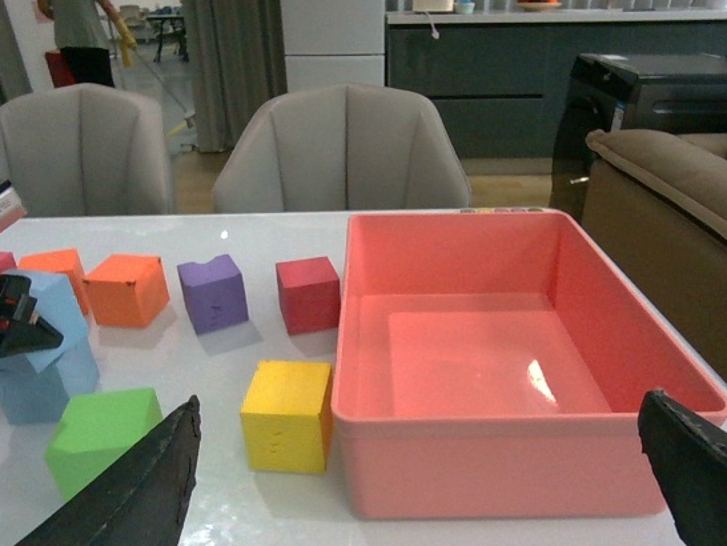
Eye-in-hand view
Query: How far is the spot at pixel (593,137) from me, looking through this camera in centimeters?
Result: Approximately 172.4 cm.
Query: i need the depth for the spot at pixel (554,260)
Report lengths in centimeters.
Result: Approximately 60.8 cm.
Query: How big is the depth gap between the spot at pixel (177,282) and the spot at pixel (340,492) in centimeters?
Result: Approximately 28.5 cm.
